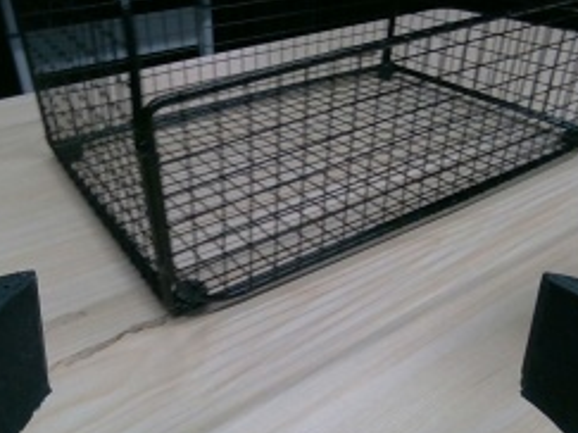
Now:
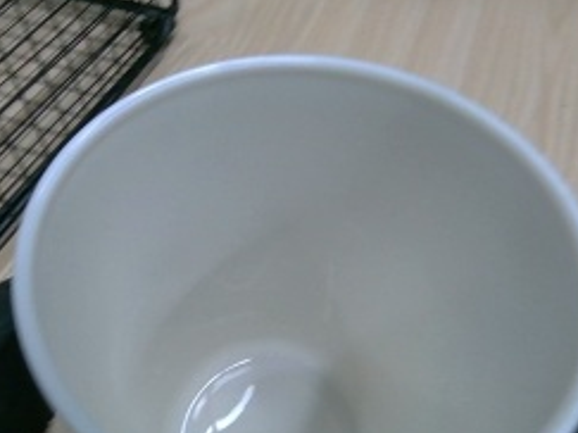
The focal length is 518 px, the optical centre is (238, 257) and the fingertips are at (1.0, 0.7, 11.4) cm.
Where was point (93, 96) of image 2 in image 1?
[499, 168]
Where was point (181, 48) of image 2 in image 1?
out of view
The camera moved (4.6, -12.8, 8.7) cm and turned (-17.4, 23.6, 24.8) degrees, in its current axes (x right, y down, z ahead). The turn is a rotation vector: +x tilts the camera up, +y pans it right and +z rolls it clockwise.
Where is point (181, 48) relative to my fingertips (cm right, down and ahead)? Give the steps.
Same point in image 1: out of view, so can't triangulate
Depth ≈ 26.1 cm
Right of the camera = (x - centre x) * depth / focal length = (181 - 238) * 26.1 / 518 = -2.9 cm
Down from the camera = (y - centre y) * depth / focal length = (48 - 257) * 26.1 / 518 = -10.5 cm
Offset = (right, down, depth) - fingertips = (-2.9, -10.5, 26.1) - (1.0, 0.7, 11.4) = (-3.9, -11.2, 14.7) cm
Between the fingers? no
